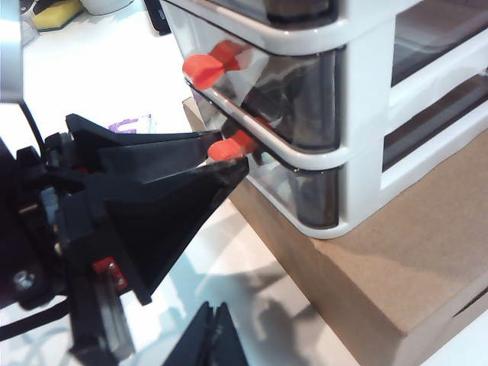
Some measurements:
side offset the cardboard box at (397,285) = right 7.4 centimeters
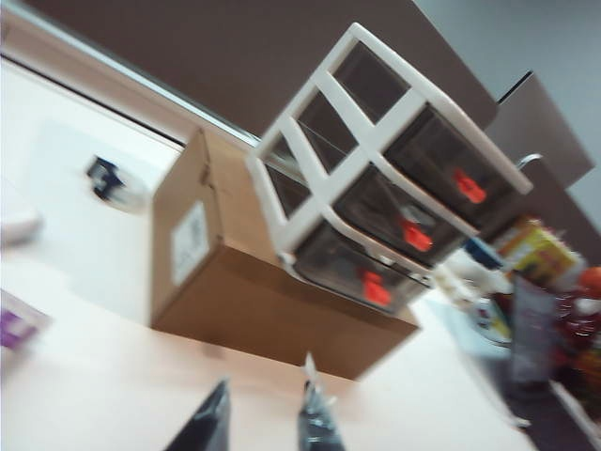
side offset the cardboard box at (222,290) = left 5.3 centimeters
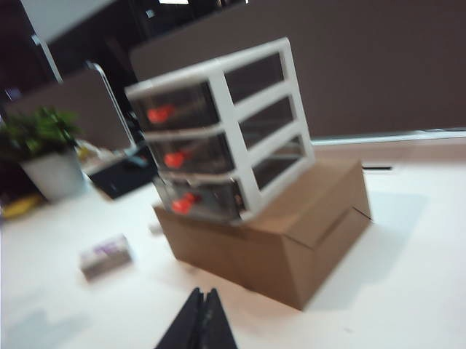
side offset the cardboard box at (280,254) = right 4.8 centimeters
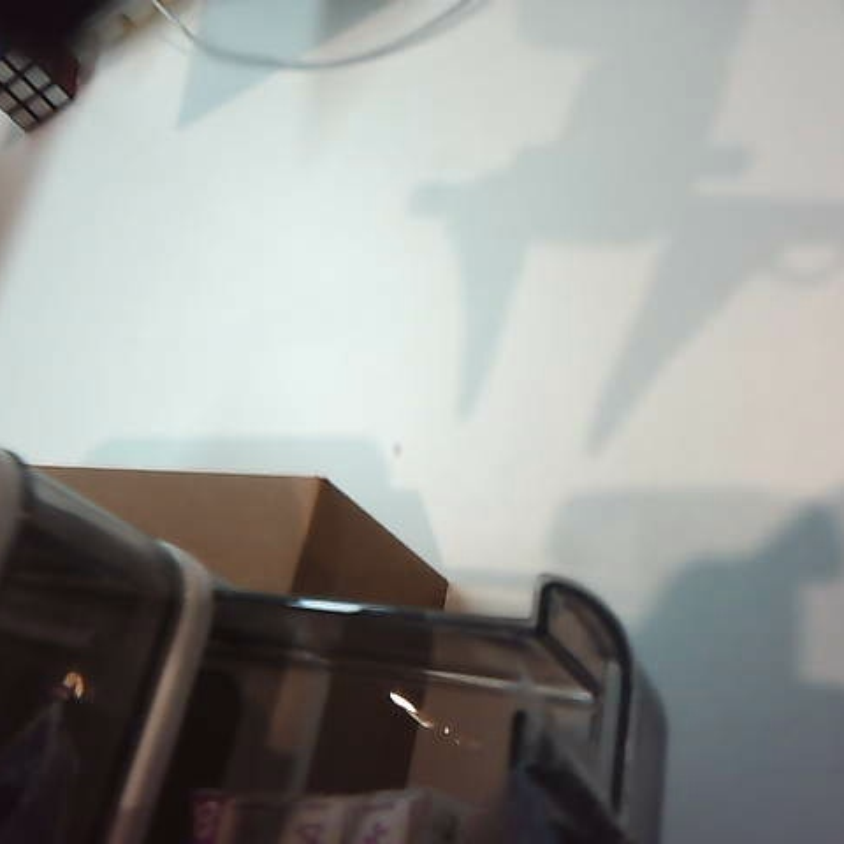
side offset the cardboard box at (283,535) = left 1.5 centimeters
